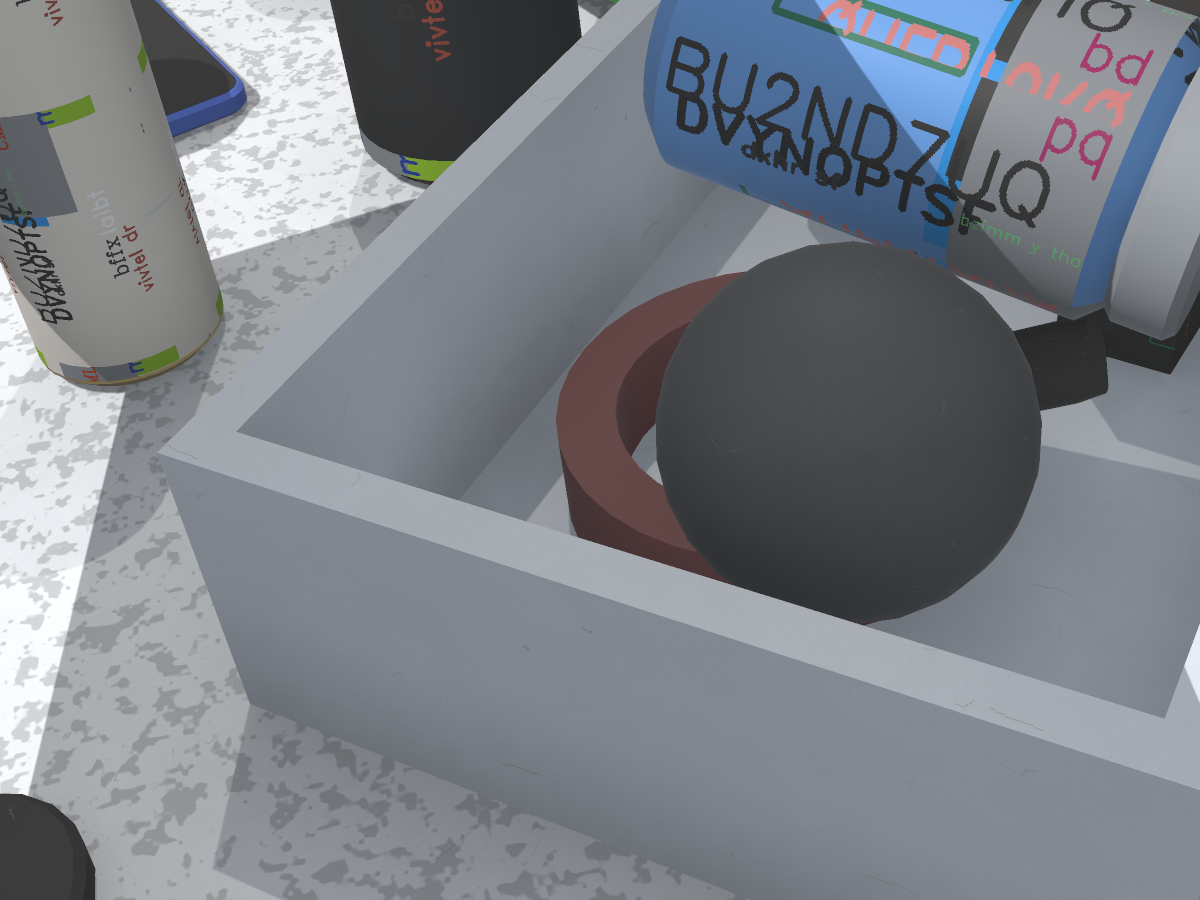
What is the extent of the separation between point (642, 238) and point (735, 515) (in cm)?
18.1

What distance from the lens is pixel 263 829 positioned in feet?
1.156

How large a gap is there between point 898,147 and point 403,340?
0.378 feet

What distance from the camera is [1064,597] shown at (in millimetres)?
373

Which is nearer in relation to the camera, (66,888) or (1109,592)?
(66,888)

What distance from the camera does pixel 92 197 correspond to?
42.8 centimetres

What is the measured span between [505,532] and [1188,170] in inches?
5.69

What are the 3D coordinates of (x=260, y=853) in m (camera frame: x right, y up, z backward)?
(-0.069, -0.082, -0.348)

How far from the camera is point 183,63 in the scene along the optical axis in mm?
591

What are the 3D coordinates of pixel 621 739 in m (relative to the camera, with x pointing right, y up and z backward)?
(0.004, -0.053, -0.314)

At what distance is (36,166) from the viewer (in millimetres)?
419

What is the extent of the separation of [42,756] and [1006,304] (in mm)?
265

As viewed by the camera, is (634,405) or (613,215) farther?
(613,215)

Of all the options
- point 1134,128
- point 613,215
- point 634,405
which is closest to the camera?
point 1134,128

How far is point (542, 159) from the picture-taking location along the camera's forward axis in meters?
0.411

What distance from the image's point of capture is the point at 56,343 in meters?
0.459

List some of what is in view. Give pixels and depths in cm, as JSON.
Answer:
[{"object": "ball", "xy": [848, 431], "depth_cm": 29.3}]

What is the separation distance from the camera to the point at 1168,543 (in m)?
0.382
